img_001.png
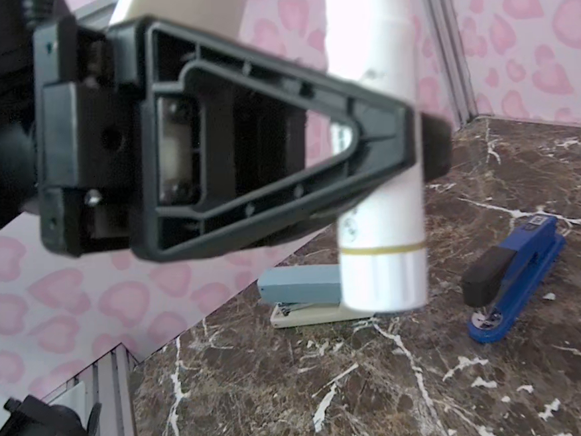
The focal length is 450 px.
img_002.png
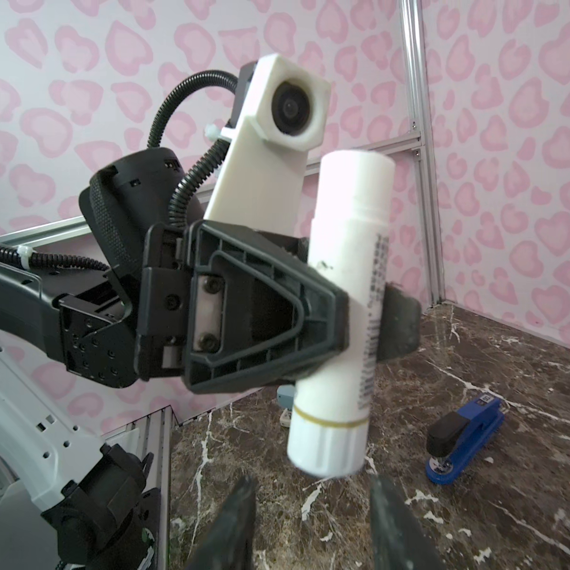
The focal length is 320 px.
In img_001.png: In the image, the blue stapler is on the right.
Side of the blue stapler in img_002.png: right.
